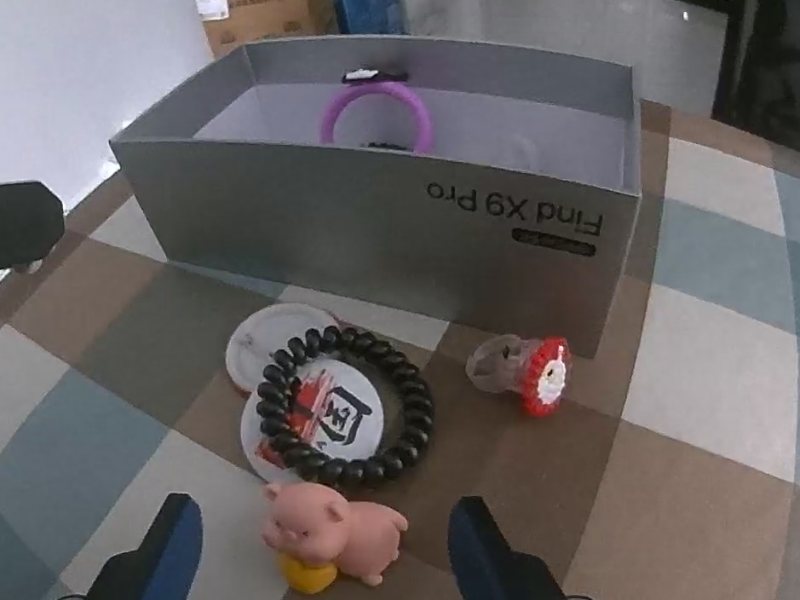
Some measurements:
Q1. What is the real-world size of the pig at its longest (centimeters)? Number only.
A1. 3.5

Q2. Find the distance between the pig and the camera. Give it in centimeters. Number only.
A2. 11.6

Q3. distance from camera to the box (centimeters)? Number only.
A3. 14.9

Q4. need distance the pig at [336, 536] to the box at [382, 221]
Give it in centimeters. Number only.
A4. 8.9

